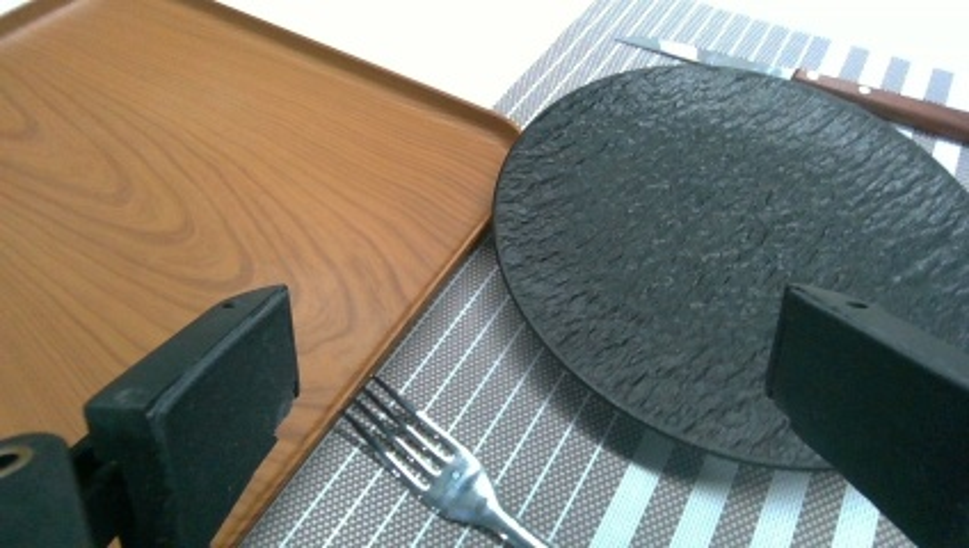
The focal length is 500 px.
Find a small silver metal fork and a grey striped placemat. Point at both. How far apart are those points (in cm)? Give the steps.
Small silver metal fork: at (442, 473), depth ≈ 18.3 cm
Grey striped placemat: at (689, 505), depth ≈ 17.6 cm
Gap across the image ≈ 8.9 cm
Depth gap = 18.3 - 17.6 = 0.7 cm
Distance = √(gap across the image² + depth gap²) = √(8.9² + 0.7²) = 8.9 cm
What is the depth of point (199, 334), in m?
0.071
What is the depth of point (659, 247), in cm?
22.0
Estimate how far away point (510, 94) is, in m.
0.297
